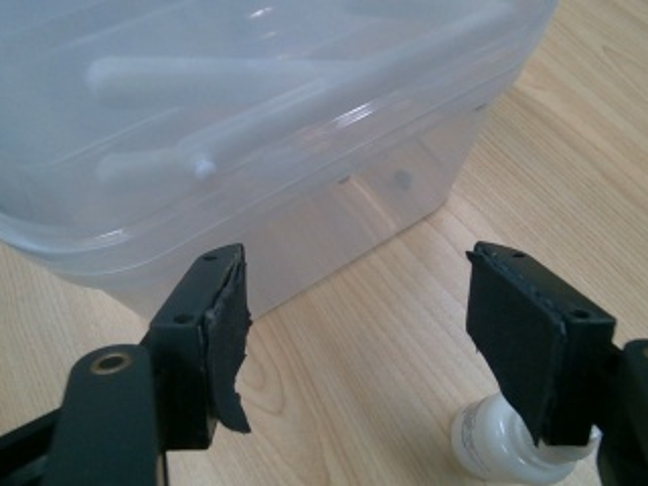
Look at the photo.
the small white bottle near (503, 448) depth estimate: 0.139 m.
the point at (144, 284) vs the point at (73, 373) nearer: The point at (73, 373).
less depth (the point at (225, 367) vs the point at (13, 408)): The point at (225, 367).
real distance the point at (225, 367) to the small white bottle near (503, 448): 0.104 m.
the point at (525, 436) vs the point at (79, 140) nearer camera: The point at (79, 140).
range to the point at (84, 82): 0.086 m.
